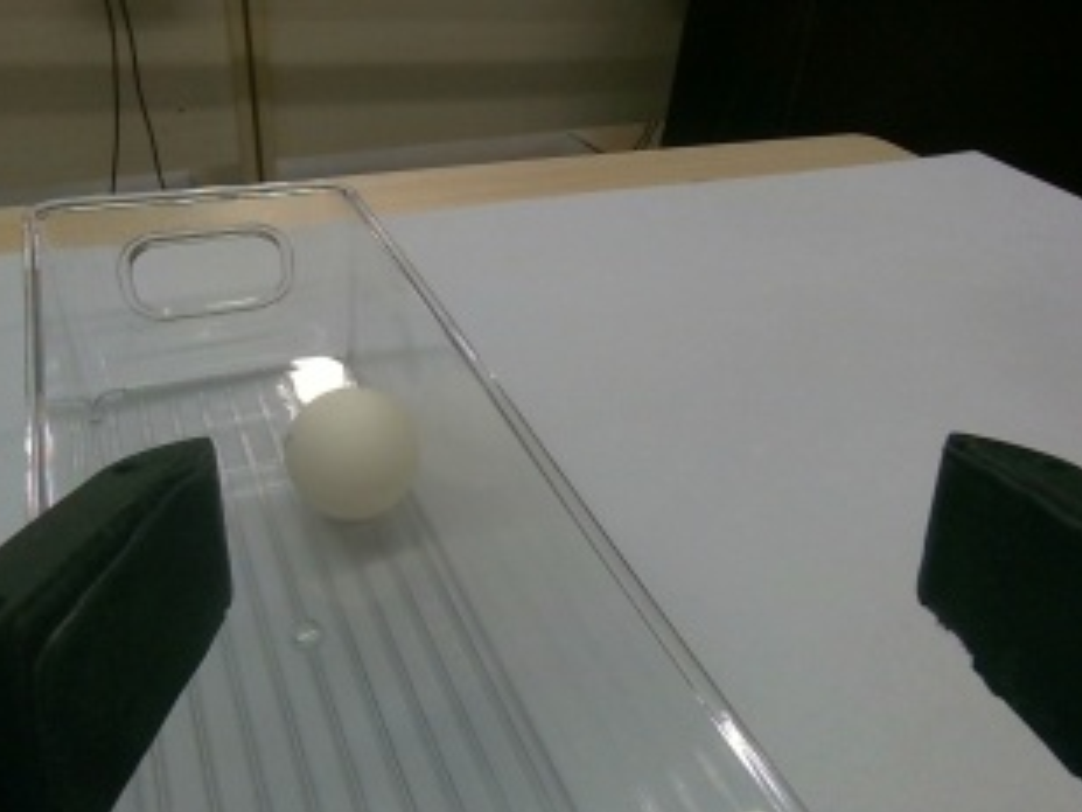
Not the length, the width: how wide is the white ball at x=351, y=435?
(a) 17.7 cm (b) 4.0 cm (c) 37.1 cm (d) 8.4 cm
b
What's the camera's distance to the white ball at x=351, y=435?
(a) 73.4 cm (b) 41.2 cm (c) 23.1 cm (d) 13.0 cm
c
